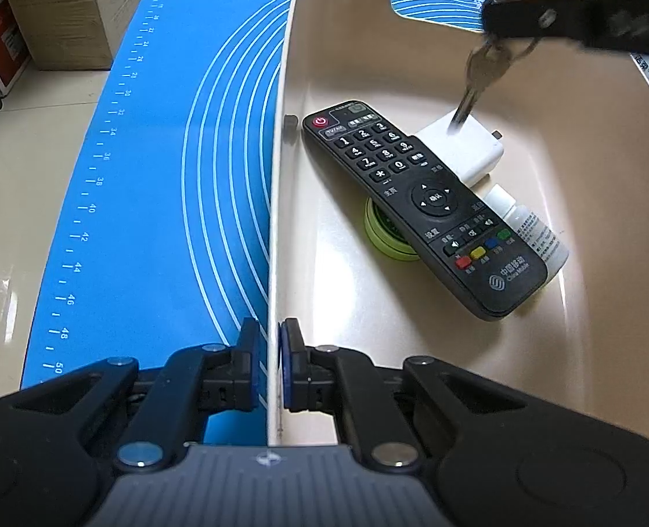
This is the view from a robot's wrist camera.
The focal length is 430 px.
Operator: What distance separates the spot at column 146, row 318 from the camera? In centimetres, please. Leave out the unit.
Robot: 21.7
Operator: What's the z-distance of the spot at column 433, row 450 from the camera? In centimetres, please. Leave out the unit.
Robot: 7.2
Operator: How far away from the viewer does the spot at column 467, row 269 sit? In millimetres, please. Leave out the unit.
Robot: 205
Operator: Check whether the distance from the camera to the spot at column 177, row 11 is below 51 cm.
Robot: Yes
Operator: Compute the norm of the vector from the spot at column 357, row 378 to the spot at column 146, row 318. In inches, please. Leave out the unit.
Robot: 6.5
